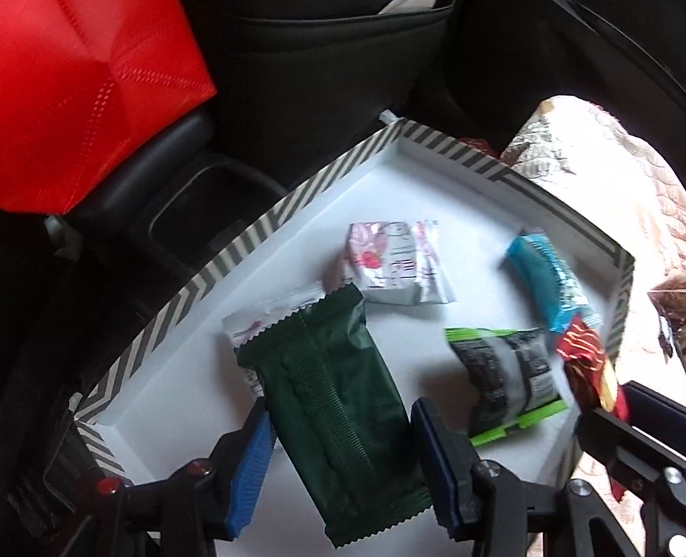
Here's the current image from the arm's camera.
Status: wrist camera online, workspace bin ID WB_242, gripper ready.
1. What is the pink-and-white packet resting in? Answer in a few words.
A white box or tray
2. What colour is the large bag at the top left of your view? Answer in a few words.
Bright red
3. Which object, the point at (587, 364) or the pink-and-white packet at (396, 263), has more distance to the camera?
The pink-and-white packet, I'd say.
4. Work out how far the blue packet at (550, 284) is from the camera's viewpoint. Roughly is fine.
Depth: 176 mm.
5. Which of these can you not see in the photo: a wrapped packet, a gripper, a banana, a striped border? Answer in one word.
Banana
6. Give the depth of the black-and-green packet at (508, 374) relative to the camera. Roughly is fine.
That's 139 mm.
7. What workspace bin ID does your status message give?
The workspace bin ID is WB_242.
